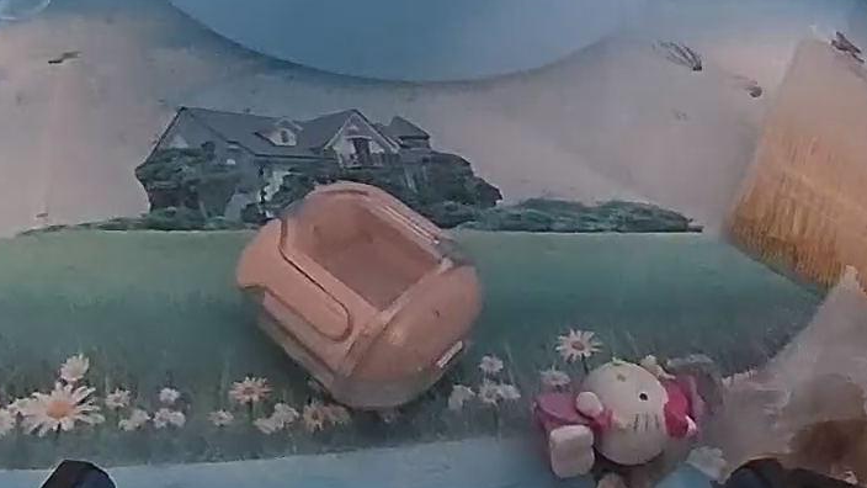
**Grasp planning: width of the Hello Kitty figurine located at <623, 414>?**
21 mm

**Need depth of the Hello Kitty figurine located at <623, 414> from the camera.**
143 mm

